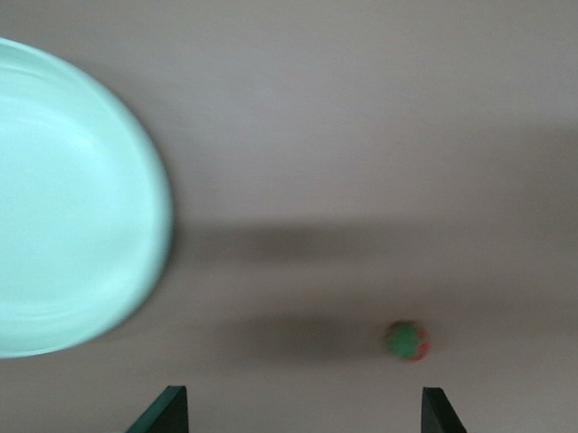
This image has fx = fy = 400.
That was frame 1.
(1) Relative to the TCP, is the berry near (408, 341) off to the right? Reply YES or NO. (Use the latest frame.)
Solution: YES
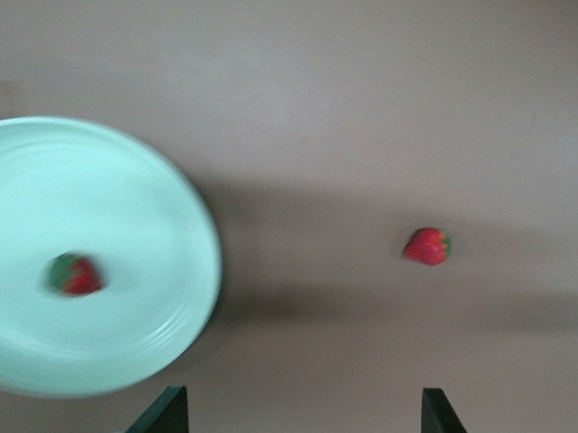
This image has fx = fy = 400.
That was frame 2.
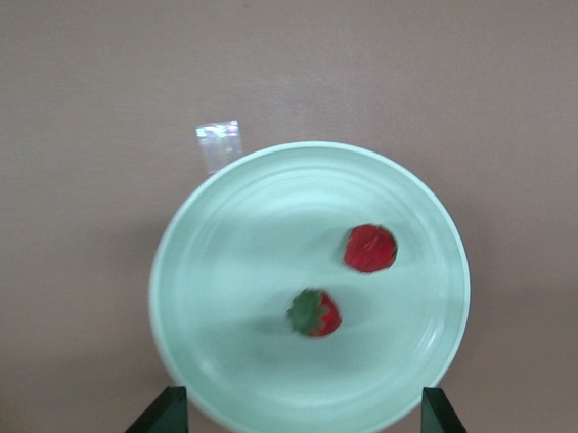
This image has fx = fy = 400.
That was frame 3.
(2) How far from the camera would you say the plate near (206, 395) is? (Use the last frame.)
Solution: 251mm
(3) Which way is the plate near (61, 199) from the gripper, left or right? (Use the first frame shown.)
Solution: Left
